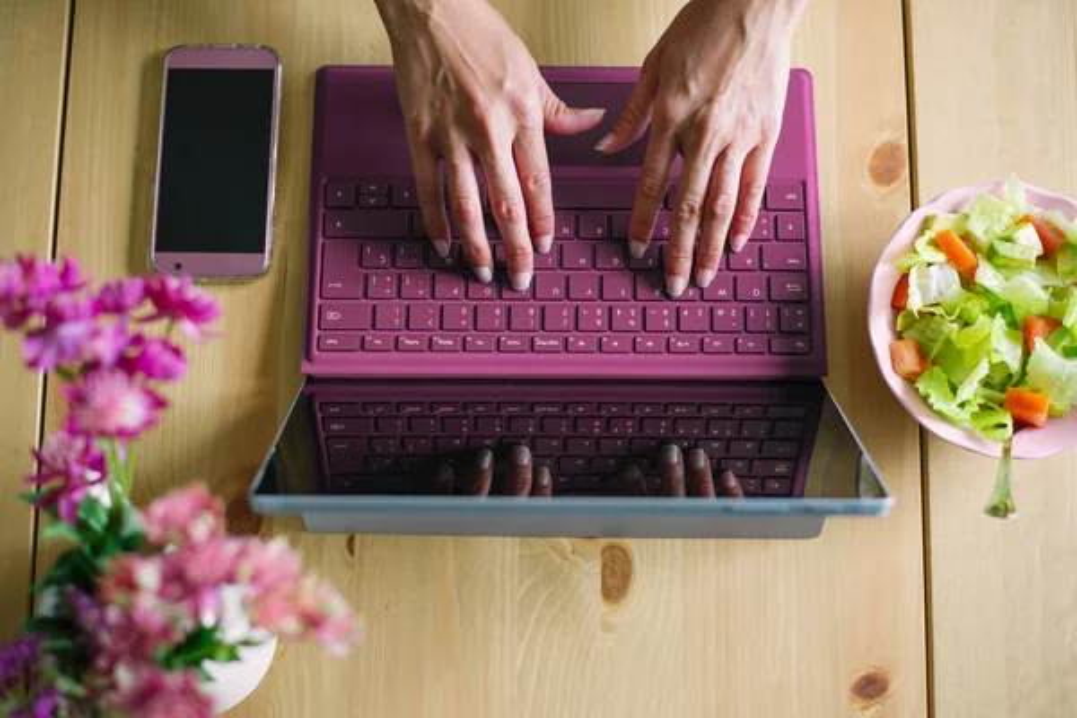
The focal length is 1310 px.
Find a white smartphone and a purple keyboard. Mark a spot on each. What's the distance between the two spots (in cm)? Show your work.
White smartphone: at (216, 162), depth ~ 74.6 cm
Purple keyboard: at (569, 280), depth ~ 72.9 cm
Gap across the image ~ 21.2 cm
Depth gap = 74.6 - 72.9 = 1.7 cm
Straight-line distance = sqrt(gap across the image**2 + depth gap**2) = sqrt(21.2**2 + 1.7**2) = 21.3 cm
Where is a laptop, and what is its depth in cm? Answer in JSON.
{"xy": [557, 352], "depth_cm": 72.0}
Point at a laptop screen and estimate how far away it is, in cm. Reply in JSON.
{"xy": [564, 456], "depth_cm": 67.1}
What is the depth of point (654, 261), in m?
0.73
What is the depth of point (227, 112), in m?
0.76
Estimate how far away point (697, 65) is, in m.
0.71
